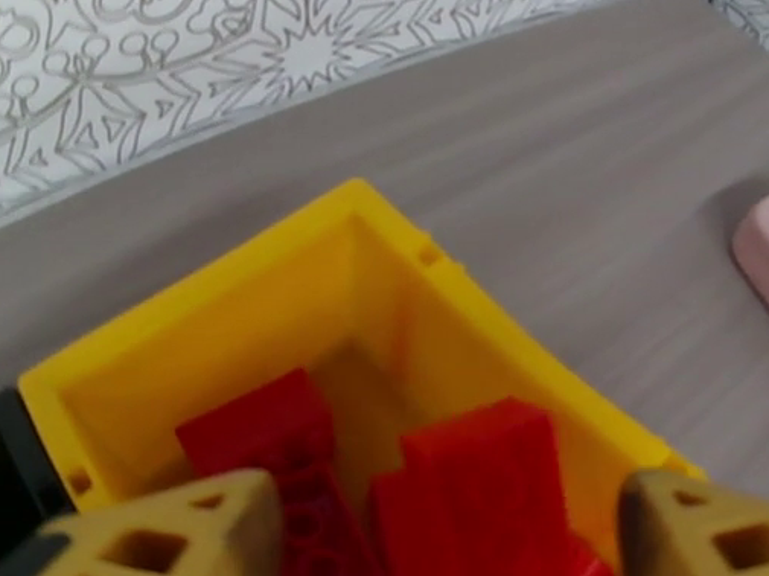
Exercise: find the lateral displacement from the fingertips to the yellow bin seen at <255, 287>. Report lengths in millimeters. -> left by 52 mm
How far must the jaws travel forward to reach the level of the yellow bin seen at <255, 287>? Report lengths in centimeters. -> 8.2 cm
